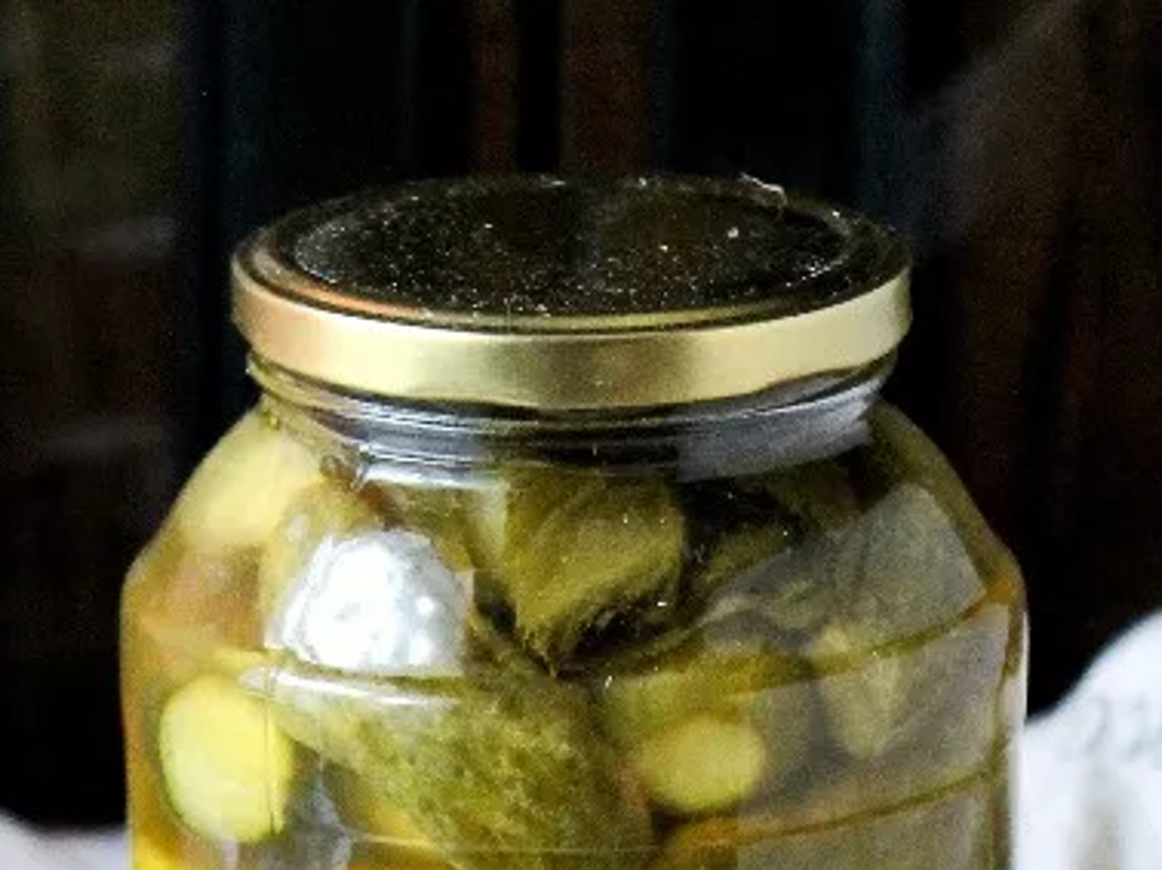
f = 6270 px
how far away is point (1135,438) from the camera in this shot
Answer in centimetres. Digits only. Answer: 115.0
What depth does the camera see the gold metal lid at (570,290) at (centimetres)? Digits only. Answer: 75.7
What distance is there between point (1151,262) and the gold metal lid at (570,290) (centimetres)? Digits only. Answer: 39.4
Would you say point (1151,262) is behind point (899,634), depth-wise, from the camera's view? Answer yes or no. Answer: Yes.
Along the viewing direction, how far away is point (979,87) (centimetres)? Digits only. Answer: 111.7
